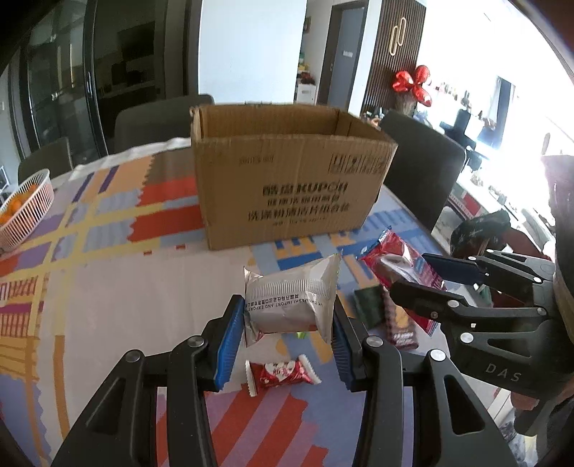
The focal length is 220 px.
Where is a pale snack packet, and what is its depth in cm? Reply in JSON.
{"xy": [291, 300], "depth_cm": 10.7}
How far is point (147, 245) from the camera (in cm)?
27.0
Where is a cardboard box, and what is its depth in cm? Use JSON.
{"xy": [278, 172], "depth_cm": 21.1}
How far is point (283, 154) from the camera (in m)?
0.197
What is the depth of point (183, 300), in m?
0.225
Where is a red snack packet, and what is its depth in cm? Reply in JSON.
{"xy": [262, 375], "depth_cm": 16.8}
